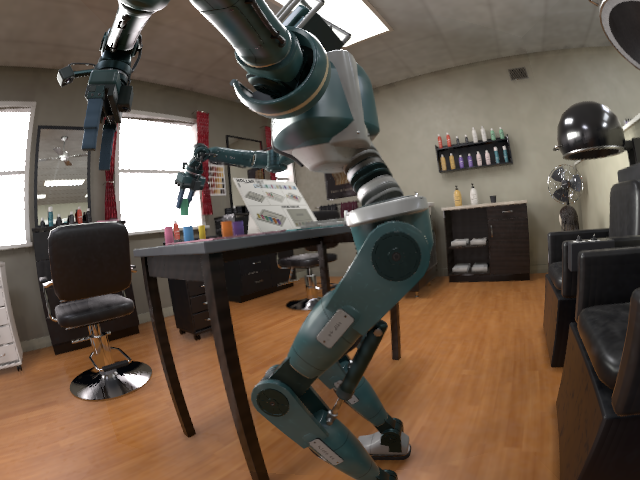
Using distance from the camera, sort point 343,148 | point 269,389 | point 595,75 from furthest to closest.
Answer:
point 595,75 > point 343,148 > point 269,389

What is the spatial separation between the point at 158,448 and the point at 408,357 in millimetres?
1348

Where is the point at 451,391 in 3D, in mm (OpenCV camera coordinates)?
(588, 678, 1131)

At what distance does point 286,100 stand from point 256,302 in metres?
3.117

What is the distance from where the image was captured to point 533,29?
2.057 m

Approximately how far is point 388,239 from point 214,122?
12.256 feet

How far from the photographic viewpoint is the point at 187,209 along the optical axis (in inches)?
40.33

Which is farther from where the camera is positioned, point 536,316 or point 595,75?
point 595,75

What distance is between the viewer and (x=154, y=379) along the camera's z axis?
1457 millimetres

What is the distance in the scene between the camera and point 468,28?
2286 millimetres

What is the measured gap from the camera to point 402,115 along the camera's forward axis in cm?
368.9

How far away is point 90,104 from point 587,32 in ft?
13.805

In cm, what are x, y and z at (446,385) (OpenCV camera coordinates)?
(58.7, 67.5, 119.1)

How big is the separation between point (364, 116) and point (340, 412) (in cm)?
112.5

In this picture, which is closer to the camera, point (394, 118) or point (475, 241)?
point (475, 241)

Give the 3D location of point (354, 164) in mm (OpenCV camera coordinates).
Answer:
(78, -171, 662)

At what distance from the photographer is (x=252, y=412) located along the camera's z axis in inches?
45.70

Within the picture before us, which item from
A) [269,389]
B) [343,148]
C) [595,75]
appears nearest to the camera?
[269,389]

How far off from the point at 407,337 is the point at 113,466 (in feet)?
5.876

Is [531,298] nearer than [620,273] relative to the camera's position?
No

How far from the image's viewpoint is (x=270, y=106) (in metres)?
0.468

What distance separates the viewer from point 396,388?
1254 millimetres

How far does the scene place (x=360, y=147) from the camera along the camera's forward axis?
25.09 inches
